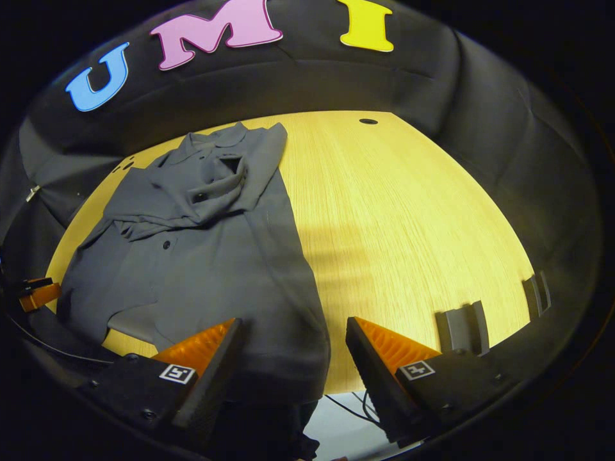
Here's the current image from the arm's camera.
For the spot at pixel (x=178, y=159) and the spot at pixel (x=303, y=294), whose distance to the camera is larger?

spot at pixel (x=178, y=159)

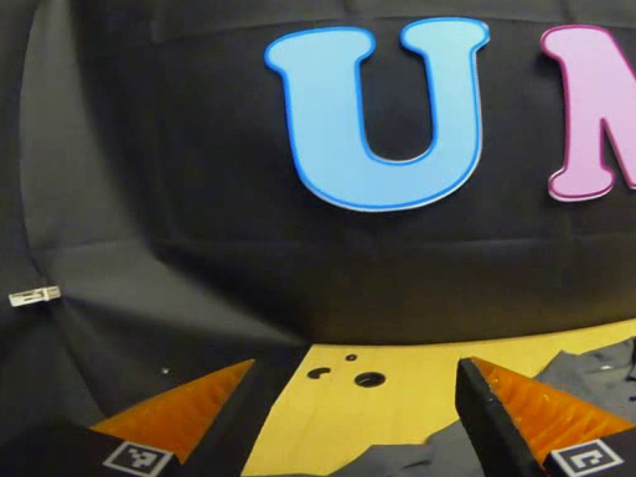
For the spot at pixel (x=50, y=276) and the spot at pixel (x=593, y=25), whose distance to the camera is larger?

spot at pixel (x=50, y=276)

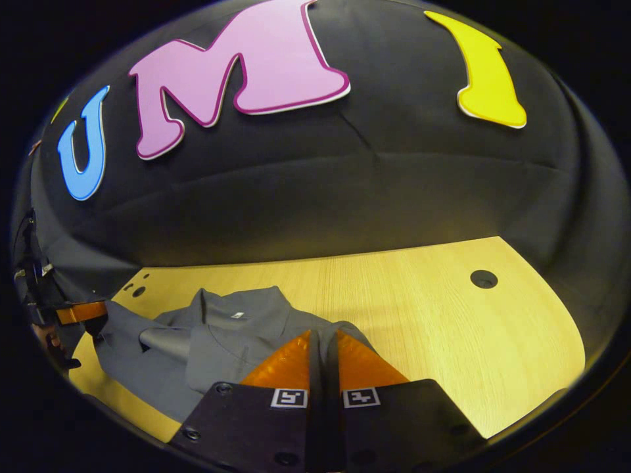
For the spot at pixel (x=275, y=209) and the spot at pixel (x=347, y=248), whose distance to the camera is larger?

spot at pixel (x=347, y=248)

